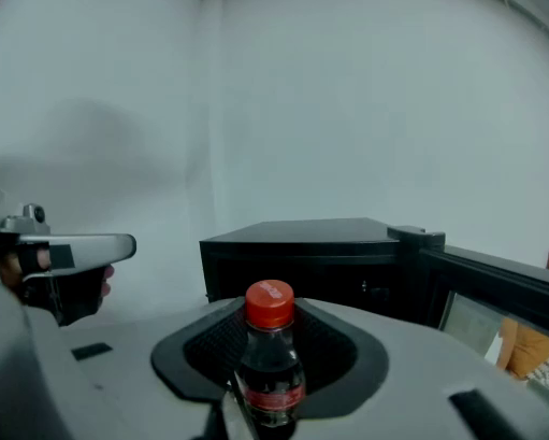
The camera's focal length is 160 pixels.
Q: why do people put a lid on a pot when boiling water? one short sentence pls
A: It traps heat so the water boils faster.
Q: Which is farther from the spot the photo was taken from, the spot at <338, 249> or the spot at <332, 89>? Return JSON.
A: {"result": "spot at <332, 89>"}
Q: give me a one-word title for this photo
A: Robotics
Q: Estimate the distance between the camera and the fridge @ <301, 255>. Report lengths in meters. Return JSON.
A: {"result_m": 0.244}
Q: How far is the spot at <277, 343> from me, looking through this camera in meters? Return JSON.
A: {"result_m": 0.093}
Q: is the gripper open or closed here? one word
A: Closed
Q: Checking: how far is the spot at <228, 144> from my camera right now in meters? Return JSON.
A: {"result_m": 0.621}
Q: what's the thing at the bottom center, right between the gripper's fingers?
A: a bottle of dark soda with a red cap
